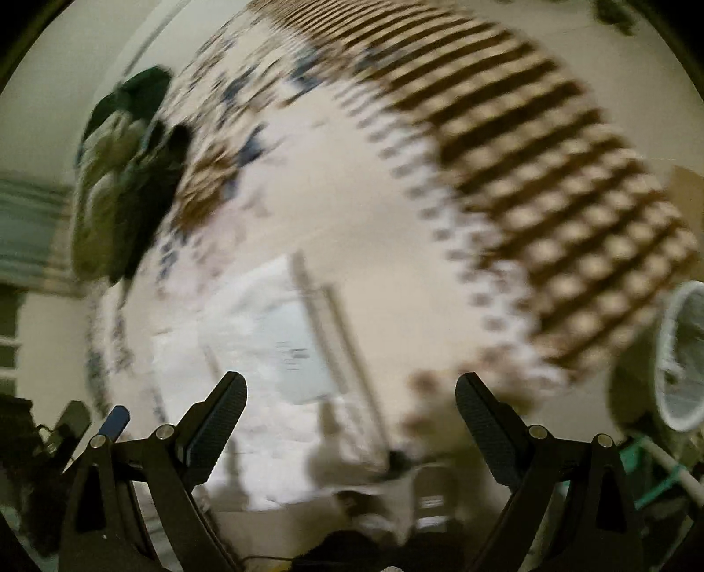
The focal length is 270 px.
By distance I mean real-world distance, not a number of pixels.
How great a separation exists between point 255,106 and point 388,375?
416mm

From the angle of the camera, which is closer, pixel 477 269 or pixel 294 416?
pixel 477 269

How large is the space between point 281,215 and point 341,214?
7.0 centimetres

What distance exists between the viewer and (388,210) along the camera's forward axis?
230mm

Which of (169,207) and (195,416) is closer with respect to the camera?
(195,416)

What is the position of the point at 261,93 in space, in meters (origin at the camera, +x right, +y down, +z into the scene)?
(-0.137, -0.322, 0.318)

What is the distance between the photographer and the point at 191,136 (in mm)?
429

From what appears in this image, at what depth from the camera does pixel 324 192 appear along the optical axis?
0.253m

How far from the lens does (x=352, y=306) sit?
252 millimetres

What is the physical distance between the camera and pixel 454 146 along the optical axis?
0.197 m

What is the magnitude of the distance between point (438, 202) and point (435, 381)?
15.1 cm

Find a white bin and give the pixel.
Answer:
(682, 352)

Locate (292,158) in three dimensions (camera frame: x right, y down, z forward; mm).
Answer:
(-63, -158, 270)

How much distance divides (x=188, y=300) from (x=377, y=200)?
1.002 feet

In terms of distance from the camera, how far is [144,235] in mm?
444

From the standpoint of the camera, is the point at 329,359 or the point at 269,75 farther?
the point at 269,75

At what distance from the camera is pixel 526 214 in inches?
6.94

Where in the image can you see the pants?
(282, 361)

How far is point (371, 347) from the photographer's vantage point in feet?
0.795
